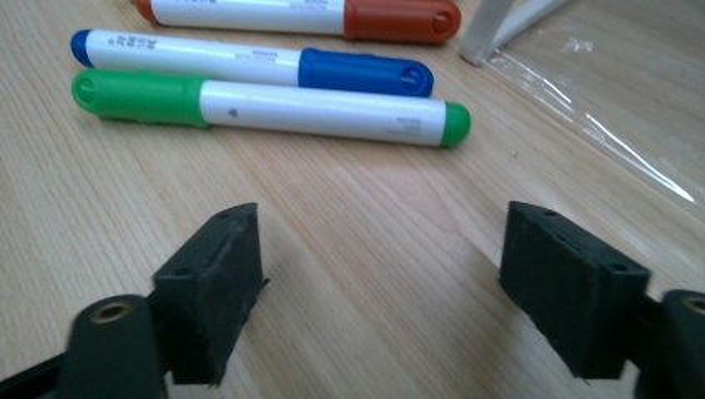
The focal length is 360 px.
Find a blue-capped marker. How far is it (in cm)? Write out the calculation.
Location: (311, 68)
Opposite edges: (71, 47), (432, 79)
Size in the image = sqrt((432 - 71)^2 + (79 - 47)^2) = 362 px
Real size: about 13.3 cm
Distance = focal length * real size / size in the image = 360 * 13.3 / 362 = 13.2 cm
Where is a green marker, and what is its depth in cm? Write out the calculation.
Location: (148, 97)
Opposite edges: (73, 90), (469, 125)
Size in the image = sqrt((469 - 73)^2 + (125 - 90)^2) = 398 px
Real size: about 13.5 cm
Distance = focal length * real size / size in the image = 360 * 13.5 / 398 = 12.2 cm
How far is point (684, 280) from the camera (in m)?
0.10
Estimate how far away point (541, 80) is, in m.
0.14
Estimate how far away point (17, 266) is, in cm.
10.5
